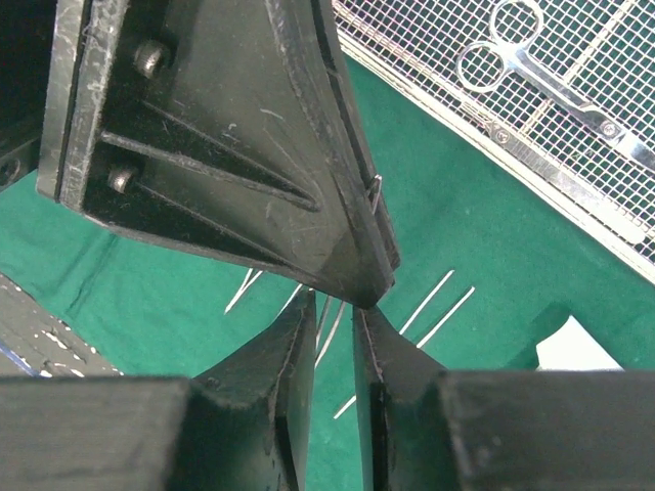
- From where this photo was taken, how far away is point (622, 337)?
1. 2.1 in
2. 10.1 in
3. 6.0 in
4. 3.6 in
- 2.
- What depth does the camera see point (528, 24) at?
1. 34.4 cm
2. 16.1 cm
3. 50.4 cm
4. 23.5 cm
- 4.
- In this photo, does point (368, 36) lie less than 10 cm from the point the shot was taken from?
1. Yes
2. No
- 2.
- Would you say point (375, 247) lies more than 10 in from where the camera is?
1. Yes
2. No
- 2.
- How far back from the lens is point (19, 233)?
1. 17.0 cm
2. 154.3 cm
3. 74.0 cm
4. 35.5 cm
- 4.
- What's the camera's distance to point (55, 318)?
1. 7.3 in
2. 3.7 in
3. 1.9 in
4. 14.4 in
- 4.
